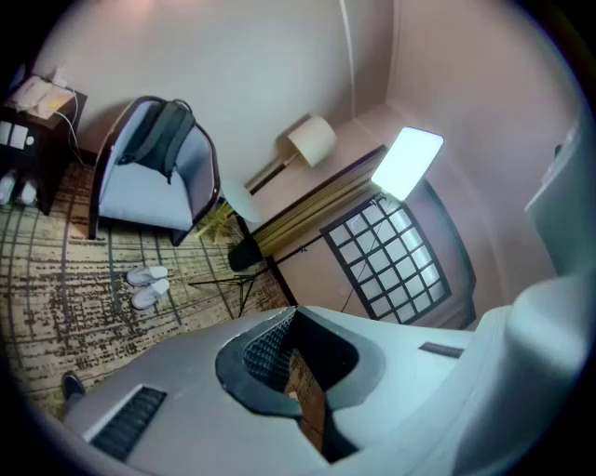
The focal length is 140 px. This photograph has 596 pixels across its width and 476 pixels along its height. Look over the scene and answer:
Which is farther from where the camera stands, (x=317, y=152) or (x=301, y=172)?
(x=301, y=172)

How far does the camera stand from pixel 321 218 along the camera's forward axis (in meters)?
1.736

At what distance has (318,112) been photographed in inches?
49.26

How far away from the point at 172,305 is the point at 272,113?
181.0 centimetres

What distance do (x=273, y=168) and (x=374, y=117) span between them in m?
1.582

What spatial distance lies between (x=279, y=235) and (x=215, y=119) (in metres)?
1.410

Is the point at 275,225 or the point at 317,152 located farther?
the point at 275,225

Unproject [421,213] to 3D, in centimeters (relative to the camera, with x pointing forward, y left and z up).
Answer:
(144.0, -163.1, 27.6)

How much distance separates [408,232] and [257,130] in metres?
2.083

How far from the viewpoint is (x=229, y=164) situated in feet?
4.497

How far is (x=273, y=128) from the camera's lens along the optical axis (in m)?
1.234

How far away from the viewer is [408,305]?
1.425 metres

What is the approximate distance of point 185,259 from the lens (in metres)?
1.003

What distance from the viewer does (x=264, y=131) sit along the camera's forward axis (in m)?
1.222

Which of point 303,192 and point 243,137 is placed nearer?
point 243,137

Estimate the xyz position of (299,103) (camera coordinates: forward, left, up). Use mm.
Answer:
(1071, -50, 1274)

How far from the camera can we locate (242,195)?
1.300 m

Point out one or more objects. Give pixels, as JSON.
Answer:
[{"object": "slippers", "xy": [143, 275]}]
